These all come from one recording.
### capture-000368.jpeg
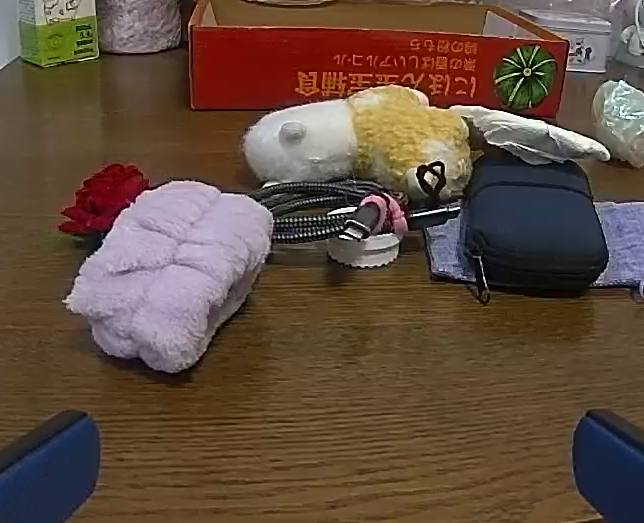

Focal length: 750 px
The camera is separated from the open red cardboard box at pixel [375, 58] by 590 mm.
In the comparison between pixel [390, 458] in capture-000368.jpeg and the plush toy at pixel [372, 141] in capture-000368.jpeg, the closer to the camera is pixel [390, 458] in capture-000368.jpeg.
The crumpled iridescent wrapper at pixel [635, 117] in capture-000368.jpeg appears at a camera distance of 497 mm.
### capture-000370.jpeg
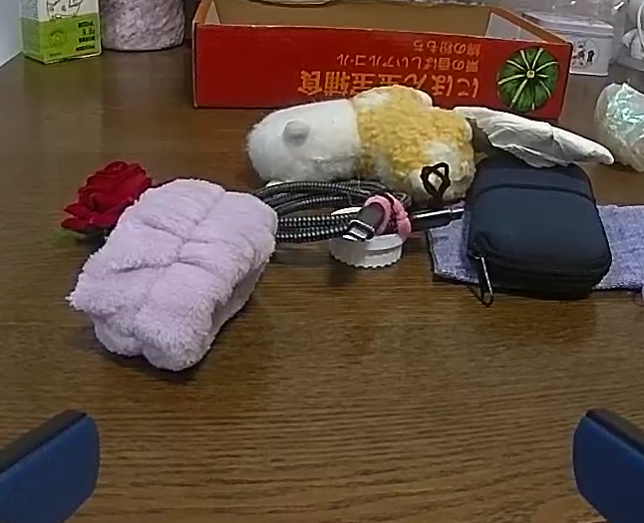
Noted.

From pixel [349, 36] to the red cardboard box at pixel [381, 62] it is 35 mm.
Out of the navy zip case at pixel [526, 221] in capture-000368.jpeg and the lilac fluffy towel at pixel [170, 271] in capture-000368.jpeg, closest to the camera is the lilac fluffy towel.
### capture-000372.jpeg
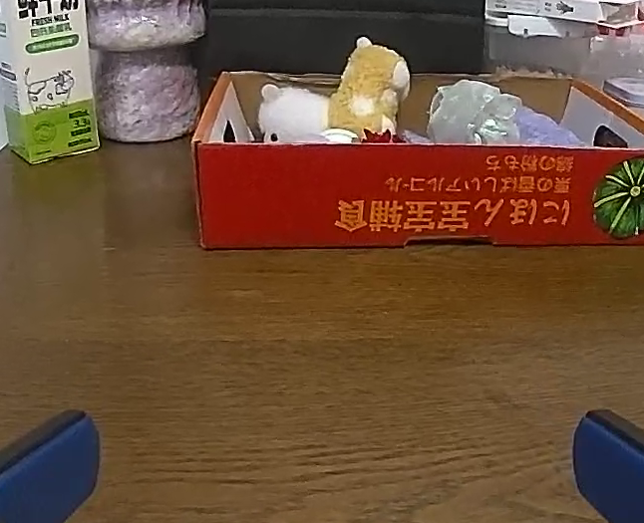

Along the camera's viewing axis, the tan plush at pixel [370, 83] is 593 mm out.
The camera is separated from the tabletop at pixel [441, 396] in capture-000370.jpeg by 277 mm.
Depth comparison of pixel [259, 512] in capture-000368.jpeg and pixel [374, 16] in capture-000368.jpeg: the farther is pixel [374, 16] in capture-000368.jpeg.
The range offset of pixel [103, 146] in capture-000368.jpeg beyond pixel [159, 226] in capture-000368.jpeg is 229 mm.
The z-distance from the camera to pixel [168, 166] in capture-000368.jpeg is 480 mm.
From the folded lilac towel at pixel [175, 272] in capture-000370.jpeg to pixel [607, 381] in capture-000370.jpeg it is 177 mm.
